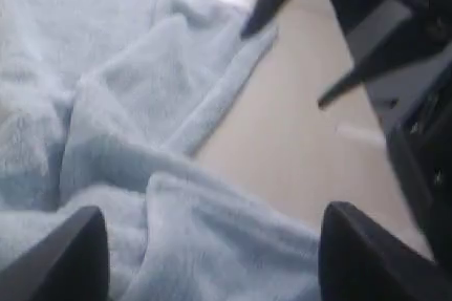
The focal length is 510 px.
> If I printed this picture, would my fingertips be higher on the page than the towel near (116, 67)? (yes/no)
No.
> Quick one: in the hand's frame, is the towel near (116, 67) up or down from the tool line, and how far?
Down: 0.042 m.
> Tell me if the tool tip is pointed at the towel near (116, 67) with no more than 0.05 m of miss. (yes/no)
No.
